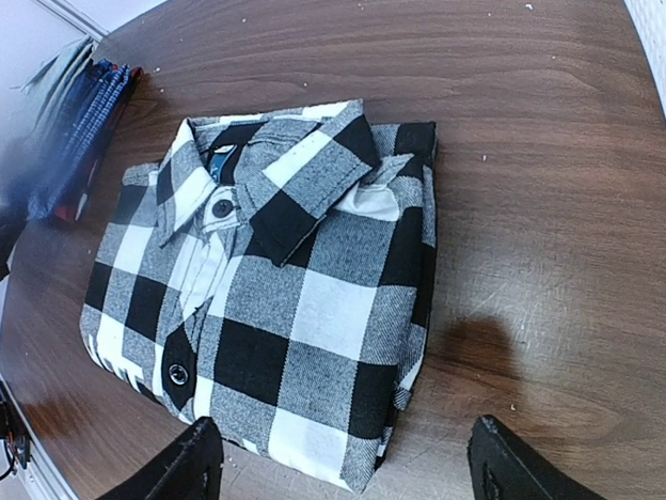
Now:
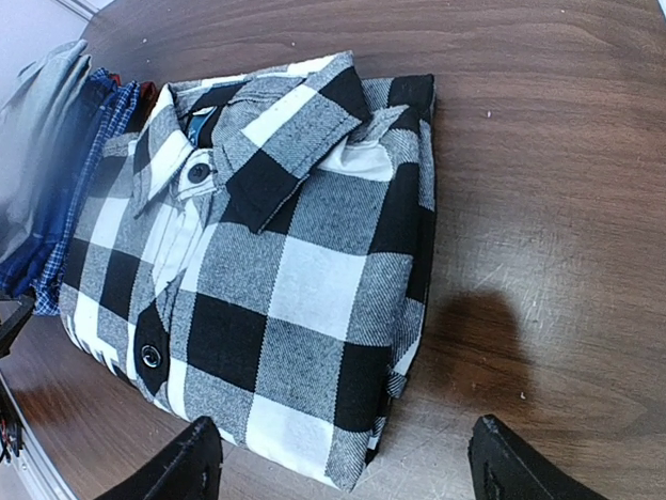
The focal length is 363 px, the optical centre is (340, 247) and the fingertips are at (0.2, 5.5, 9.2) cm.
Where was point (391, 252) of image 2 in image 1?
[398, 285]
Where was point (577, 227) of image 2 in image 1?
[561, 259]
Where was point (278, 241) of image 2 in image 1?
[298, 274]
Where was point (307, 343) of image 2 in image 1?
[325, 363]
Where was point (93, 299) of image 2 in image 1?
[118, 321]
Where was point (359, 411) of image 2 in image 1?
[370, 421]
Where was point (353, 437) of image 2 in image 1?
[365, 443]
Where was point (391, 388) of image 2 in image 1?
[397, 401]
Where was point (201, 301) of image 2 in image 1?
[227, 326]
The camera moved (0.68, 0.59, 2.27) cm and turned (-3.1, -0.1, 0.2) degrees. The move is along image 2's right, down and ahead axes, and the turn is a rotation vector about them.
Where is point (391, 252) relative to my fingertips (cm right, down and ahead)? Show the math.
Same point in image 1: (398, 285)
Lens distortion: small
Corrected for the turn = (398, 285) rotated by (3.1, 0.1, -0.2) degrees = (399, 265)
Disparity in y = 265 - 252 = 13 px
Pixels from centre = 265 - 247 = 18 px
Depth = (focal length · move down - pixels from centre · move ahead) / disparity = (363 · 0.59 - 18 · 2.27) / 13 = (214.17 - 40.86) / 13 = 173.31 / 13 = 13.3 cm
Right of the camera = (x - centre x) · depth / focal length = (391 - 340) · 13.3 / 363 = 1.9 cm
Down from the camera = (y - centre y) · depth / focal length = (252 - 247) · 13.3 / 363 = 0.2 cm
From the fingertips = (right, down, depth) - fingertips = (1.9, 0.2, 13.3) - (0.2, 5.5, 9.2) = (1.7, -5.3, 4.1) cm
Would closing now pinch that exact spot? no
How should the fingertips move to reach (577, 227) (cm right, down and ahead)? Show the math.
Same point in image 1: (561, 259)
Lens distortion: too large to triangulate
Estimated depth ≈ 13.7 cm
Right of the camera ≈ 10.5 cm
Down from the camera ≈ -0.9 cm
From the fingertips = (right, down, depth) - fingertips = (10.5, -0.9, 13.7) - (0.2, 5.5, 9.2) = (10.3, -6.4, 4.5) cm
Would closing now pinch that exact spot? no
